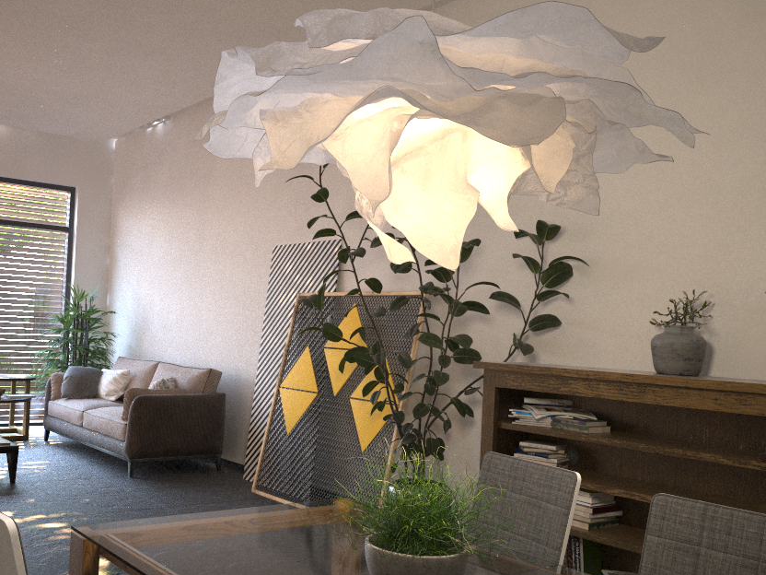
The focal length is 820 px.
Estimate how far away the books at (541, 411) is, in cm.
448.0
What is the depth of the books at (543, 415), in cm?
447.2
